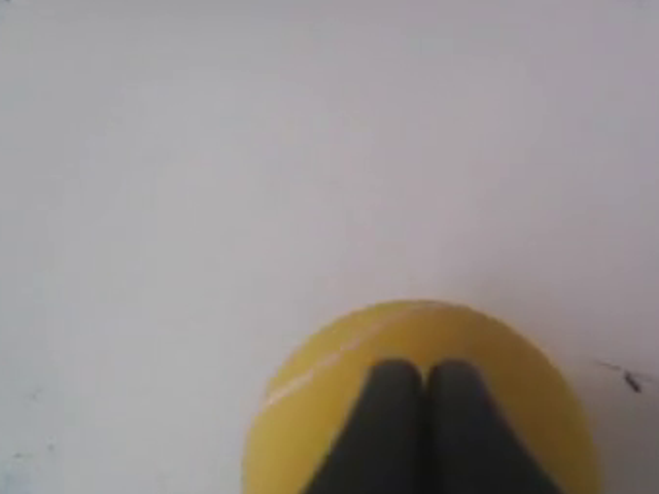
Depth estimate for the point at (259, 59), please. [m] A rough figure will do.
0.21 metres
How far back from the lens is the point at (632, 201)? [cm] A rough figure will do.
18 centimetres
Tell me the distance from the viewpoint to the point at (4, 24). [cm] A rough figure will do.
24 centimetres
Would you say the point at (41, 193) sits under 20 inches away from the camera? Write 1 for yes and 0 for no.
1
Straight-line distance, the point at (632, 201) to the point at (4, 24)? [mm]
157 millimetres
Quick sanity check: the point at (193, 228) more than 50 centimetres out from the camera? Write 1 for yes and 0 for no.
0
